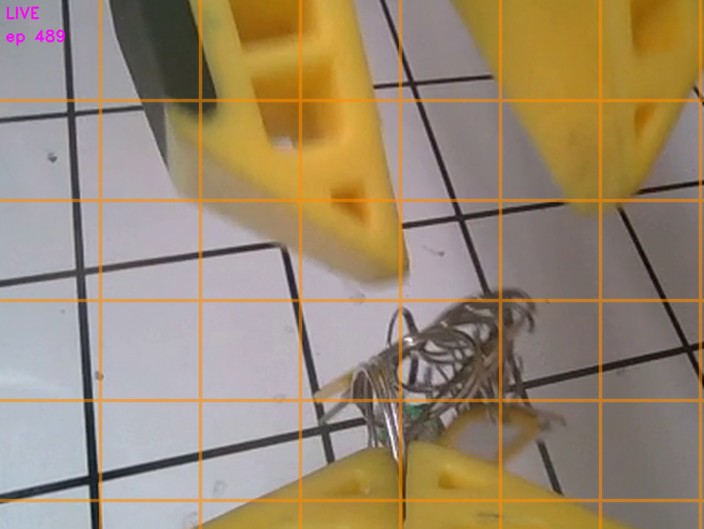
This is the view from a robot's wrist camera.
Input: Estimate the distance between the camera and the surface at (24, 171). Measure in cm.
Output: 38.0 cm
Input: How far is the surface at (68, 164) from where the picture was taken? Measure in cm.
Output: 38.5 cm
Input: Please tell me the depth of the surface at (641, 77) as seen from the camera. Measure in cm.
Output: 10.5 cm
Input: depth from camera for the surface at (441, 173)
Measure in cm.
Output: 41.4 cm
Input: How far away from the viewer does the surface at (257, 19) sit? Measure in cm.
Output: 9.2 cm
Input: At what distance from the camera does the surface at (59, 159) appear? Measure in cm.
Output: 38.6 cm
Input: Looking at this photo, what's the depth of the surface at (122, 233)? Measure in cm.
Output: 37.0 cm
